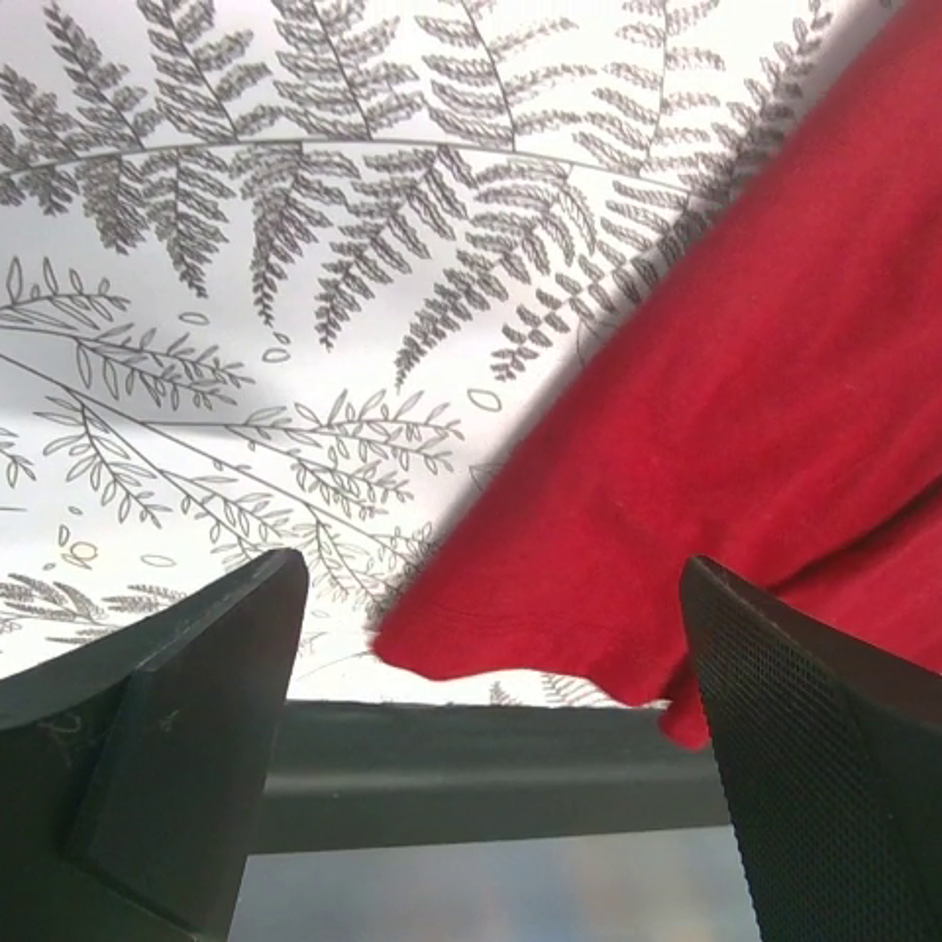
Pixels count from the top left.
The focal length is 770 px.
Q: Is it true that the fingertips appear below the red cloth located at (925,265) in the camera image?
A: Yes.
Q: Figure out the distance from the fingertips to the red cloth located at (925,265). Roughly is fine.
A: 11 centimeters.
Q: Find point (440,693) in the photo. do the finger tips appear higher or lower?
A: Higher.
